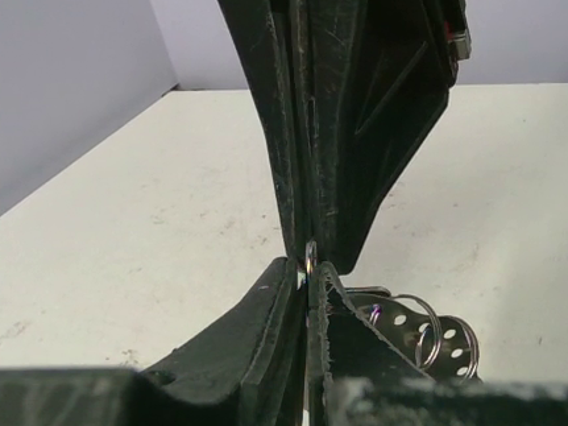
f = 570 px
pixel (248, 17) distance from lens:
6.5 inches.
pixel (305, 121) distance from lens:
6.4 inches.
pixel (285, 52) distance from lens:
6.3 inches.
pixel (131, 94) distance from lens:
37.7 inches.
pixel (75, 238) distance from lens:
25.5 inches.
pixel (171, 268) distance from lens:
21.8 inches.
